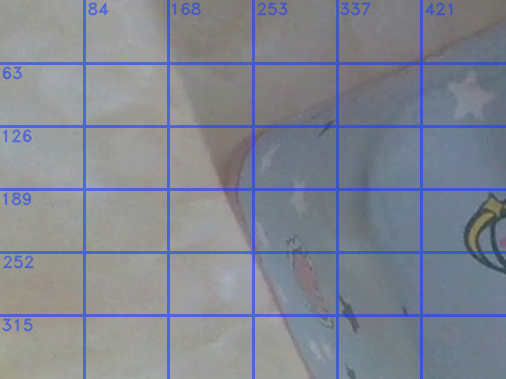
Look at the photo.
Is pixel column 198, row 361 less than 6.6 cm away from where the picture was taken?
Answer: no
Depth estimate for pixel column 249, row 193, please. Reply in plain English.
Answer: Roughly 13.8 cm from the viewpoint.
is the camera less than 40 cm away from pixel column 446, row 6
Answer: yes
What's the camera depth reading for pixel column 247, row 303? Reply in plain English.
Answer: Its depth is about 15.0 cm.
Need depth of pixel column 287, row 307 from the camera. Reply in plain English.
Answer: 14.4 cm.
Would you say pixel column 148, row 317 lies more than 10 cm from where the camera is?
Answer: yes
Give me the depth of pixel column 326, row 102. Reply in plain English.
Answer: 15.3 cm from the camera.
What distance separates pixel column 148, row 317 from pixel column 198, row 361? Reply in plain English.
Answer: They're about 1.5 cm apart.
